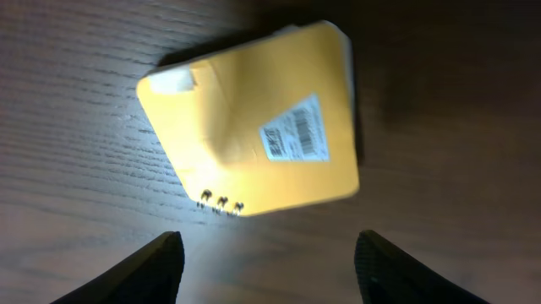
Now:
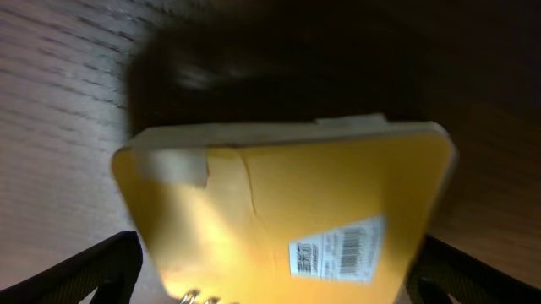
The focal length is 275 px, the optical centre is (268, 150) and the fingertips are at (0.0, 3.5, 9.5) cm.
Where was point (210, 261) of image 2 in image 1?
[207, 157]
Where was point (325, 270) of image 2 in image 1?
[291, 152]
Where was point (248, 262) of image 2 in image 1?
[235, 152]
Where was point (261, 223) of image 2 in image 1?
[236, 115]
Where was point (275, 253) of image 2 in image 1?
[251, 141]
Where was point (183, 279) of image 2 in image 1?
[195, 179]
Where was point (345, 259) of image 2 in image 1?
[302, 139]
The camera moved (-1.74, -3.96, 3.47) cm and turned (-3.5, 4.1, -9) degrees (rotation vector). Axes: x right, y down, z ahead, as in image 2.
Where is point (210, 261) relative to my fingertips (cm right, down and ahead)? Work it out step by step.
Same point in image 1: (207, 157)
Lens distortion: small
Without the rotation = (207, 157) rotated by (3.5, -4.1, 9) degrees = (187, 129)
Shift in y = 129 - 261 = -132 px
Pixels from centre = 129 - 150 = -21 px
Depth = (focal length · move down - pixels from centre · move ahead) / shift = (275 · (-3.96) - (-21) · 3.47) / (-132) = (-1089 - (-72.87)) / (-132) = -1016.13 / (-132) = 7.7 cm
Right of the camera = (x - centre x) · depth / focal length = (210 - 268) · 7.7 / 275 = -1.6 cm
Down from the camera = (y - centre y) · depth / focal length = (261 - 150) · 7.7 / 275 = 3.1 cm
Offset = (right, down, depth) - fingertips = (-1.6, 3.1, 7.7) - (0.0, 3.5, 9.5) = (-1.6, -0.4, -1.8) cm
Between the fingers? maybe
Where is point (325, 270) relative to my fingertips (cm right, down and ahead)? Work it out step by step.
Same point in image 1: (291, 152)
Lens distortion: small
Without the rotation = (291, 152) rotated by (3.5, -4.1, 9) degrees = (272, 137)
Shift in y = 137 - 270 = -133 px
Pixels from centre = 137 - 150 = -13 px
Depth = (focal length · move down - pixels from centre · move ahead) / shift = (275 · (-3.96) - (-13) · 3.47) / (-133) = (-1089 - (-45.11)) / (-133) = -1043.89 / (-133) = 7.8 cm
Right of the camera = (x - centre x) · depth / focal length = (325 - 268) · 7.8 / 275 = 1.6 cm
Down from the camera = (y - centre y) · depth / focal length = (270 - 150) · 7.8 / 275 = 3.4 cm
Offset = (right, down, depth) - fingertips = (1.6, 3.4, 7.8) - (0.0, 3.5, 9.5) = (1.6, -0.1, -1.7) cm
Between the fingers? yes
